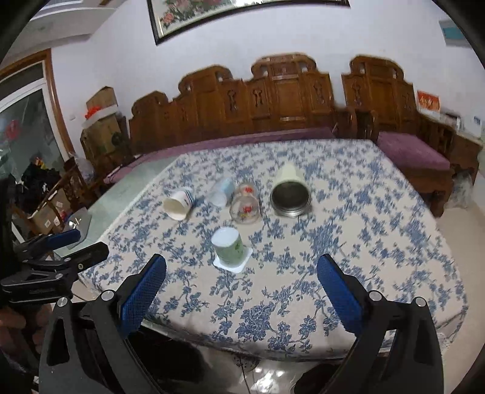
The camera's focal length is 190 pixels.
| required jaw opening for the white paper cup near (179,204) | 91 millimeters |
